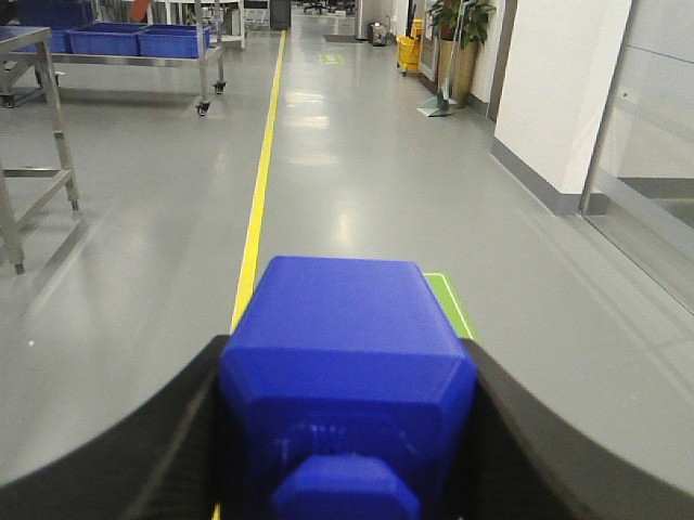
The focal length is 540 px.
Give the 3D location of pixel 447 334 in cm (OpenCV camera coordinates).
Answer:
(1.9, 1.8, 10.6)

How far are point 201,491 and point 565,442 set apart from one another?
0.184 ft

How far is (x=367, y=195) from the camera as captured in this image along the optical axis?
2.763m

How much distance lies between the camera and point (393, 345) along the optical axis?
0.322 ft

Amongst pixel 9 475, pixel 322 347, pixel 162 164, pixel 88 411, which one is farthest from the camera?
pixel 162 164

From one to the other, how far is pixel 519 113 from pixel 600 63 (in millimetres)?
718

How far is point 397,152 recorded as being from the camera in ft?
11.214

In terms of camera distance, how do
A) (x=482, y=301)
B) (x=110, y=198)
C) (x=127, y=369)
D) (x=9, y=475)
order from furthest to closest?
(x=110, y=198)
(x=482, y=301)
(x=127, y=369)
(x=9, y=475)

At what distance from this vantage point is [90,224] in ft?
7.651

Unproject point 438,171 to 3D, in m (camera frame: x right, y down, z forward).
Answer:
(0.527, -0.414, 3.126)

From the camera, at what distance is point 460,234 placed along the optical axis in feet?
7.886

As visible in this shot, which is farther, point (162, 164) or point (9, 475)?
point (162, 164)

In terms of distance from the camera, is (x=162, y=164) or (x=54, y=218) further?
(x=162, y=164)

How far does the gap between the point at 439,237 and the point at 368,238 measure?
32.0 centimetres

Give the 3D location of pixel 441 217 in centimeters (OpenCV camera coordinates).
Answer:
(44.7, -12.2, 256.0)

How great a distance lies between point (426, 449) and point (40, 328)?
6.165 feet

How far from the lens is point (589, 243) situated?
2.387 metres

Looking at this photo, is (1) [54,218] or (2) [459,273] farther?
(1) [54,218]

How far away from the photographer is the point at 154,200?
2.580 metres

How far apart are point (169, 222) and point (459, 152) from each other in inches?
75.77

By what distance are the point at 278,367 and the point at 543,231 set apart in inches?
100.61

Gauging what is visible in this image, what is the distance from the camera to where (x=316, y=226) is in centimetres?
240.5

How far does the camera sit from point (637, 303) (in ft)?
6.441
